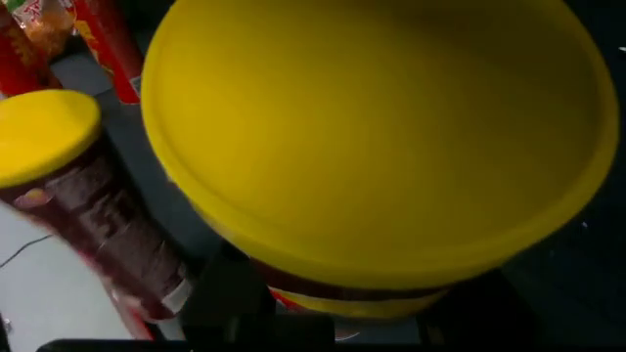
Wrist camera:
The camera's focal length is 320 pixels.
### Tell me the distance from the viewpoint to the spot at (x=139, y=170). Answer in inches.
16.7 in

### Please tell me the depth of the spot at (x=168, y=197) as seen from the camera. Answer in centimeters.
39.1 cm

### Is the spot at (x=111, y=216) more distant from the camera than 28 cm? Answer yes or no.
no

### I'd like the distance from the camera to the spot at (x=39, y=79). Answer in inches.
16.6 in

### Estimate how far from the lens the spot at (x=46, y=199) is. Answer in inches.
5.8 in

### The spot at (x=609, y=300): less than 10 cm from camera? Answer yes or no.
no

